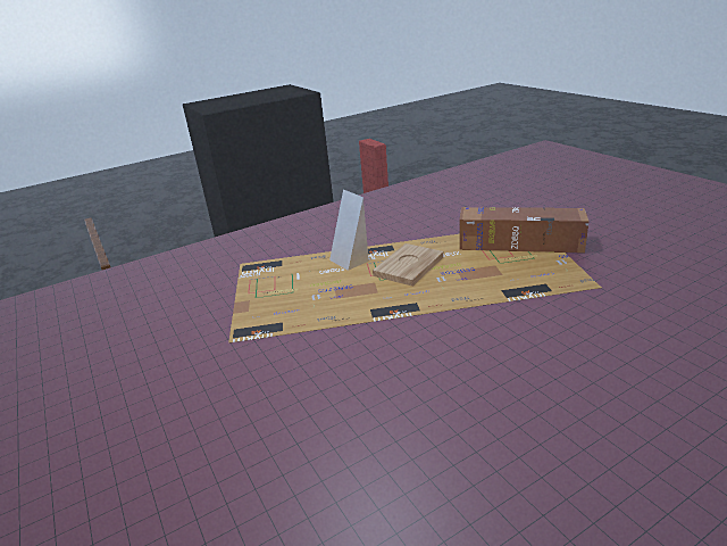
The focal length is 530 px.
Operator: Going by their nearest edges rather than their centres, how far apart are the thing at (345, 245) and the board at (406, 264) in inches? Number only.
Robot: 1.3
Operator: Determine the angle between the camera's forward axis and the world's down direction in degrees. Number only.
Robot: 61
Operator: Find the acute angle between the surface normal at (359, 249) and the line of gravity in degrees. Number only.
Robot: 90
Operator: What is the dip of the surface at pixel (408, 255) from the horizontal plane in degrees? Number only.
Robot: 6
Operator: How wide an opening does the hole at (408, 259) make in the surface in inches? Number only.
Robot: 1.3
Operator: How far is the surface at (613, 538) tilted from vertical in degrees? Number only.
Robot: 90
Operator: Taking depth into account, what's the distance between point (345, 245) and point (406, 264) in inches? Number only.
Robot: 4.1
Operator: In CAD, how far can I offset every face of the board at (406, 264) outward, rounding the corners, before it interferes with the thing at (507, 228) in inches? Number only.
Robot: 1.4
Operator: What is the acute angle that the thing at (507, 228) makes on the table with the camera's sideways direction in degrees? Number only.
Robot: 13
